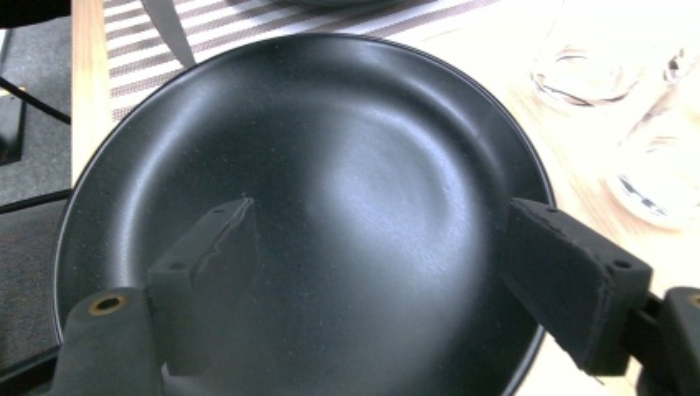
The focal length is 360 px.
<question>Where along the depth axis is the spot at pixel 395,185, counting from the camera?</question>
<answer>18.0 cm or so.</answer>
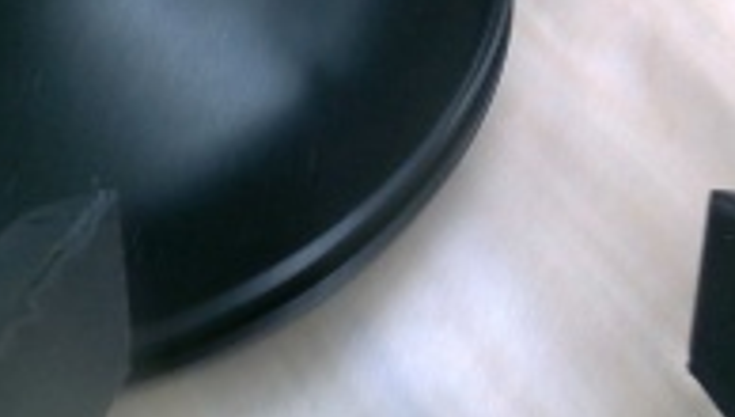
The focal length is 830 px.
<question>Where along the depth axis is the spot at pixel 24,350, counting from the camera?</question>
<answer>6.9 cm or so.</answer>
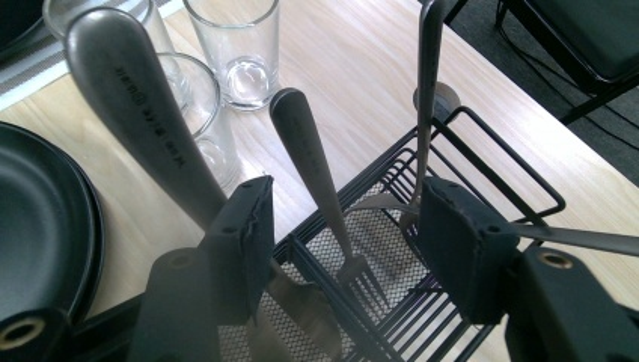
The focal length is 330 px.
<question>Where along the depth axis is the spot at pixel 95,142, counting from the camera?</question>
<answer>28.4 cm or so.</answer>
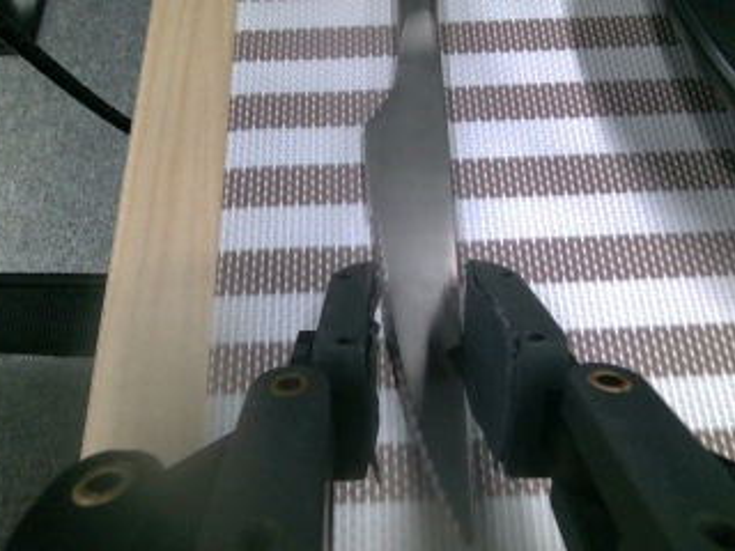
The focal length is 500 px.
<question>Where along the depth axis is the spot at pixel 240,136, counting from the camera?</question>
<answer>13.1 cm or so.</answer>
